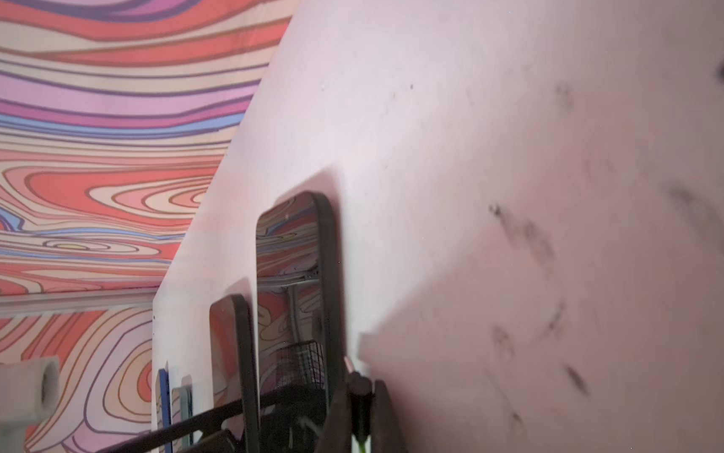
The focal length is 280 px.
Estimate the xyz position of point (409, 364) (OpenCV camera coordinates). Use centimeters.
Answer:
(1.6, 4.3, 9.3)

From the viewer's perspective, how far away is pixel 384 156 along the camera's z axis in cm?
10.7

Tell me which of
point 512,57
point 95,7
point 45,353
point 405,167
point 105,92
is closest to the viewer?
point 512,57

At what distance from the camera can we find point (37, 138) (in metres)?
0.27

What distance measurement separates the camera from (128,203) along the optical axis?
38.1 centimetres

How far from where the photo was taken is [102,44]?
0.21 m

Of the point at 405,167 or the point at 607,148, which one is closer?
the point at 607,148

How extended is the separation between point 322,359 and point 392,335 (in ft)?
0.11

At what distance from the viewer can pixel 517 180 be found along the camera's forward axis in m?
0.07

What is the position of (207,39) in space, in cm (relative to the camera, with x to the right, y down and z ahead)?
(-11.5, -12.9, 21.7)

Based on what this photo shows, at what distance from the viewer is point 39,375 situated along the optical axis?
0.16 metres

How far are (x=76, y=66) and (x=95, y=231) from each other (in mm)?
308

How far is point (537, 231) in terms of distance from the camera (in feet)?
0.22

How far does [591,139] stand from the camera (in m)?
0.06

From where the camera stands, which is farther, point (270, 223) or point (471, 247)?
point (270, 223)

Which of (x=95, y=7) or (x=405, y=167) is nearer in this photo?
(x=405, y=167)

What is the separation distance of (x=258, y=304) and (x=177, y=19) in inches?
7.54

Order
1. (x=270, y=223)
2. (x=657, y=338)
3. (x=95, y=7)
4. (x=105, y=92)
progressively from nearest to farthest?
(x=657, y=338)
(x=270, y=223)
(x=95, y=7)
(x=105, y=92)

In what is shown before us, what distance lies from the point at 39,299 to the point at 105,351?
6.39 inches

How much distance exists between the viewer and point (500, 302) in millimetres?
72

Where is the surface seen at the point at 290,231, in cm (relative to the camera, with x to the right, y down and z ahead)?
(-3.6, 0.2, 14.1)

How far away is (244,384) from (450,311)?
154 millimetres

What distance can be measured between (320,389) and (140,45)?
0.838 feet
